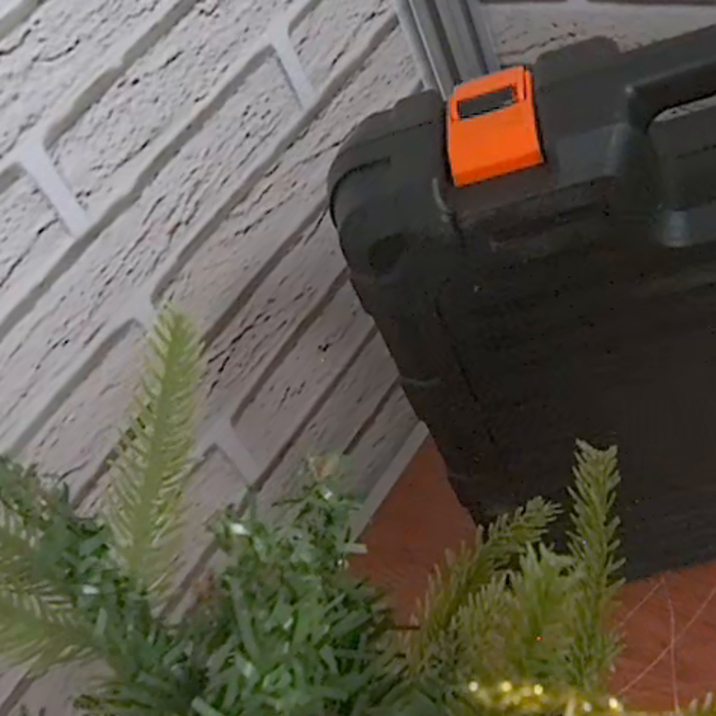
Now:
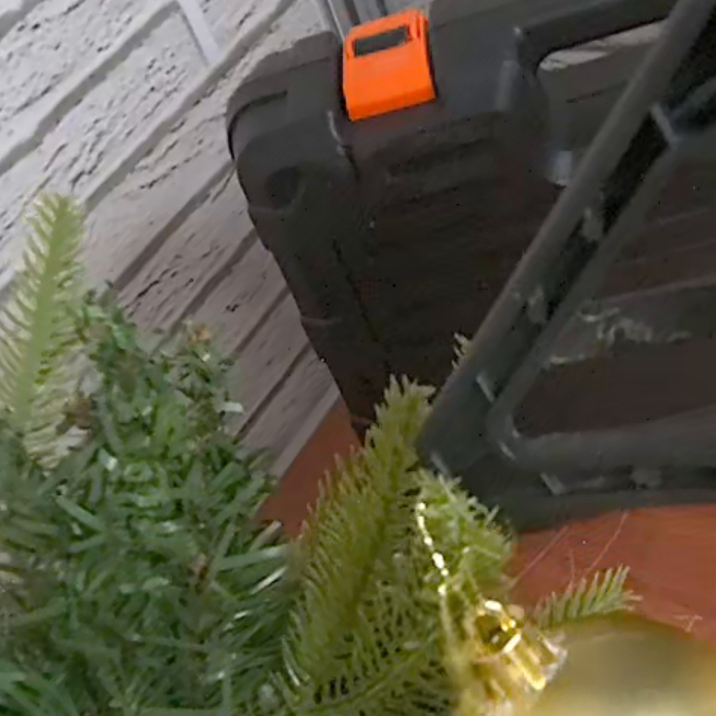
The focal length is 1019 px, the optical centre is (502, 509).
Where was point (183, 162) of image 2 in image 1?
[277, 205]
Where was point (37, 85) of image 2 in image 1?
[136, 140]
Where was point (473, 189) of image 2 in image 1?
[579, 248]
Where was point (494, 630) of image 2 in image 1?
moved
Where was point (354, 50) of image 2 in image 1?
[458, 112]
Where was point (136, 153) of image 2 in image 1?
[232, 200]
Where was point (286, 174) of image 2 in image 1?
[388, 242]
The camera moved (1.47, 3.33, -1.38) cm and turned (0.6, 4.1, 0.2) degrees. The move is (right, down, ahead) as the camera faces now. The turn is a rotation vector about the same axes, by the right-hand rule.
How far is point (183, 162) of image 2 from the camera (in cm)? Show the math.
In image 1: (277, 205)
Lens distortion: small, but non-square pixels can throw off triangulation
Depth by eye ≈ 60.9 cm
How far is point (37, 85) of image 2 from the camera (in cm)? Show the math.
In image 1: (136, 140)
Lens distortion: small, but non-square pixels can throw off triangulation
Depth by eye ≈ 52.3 cm
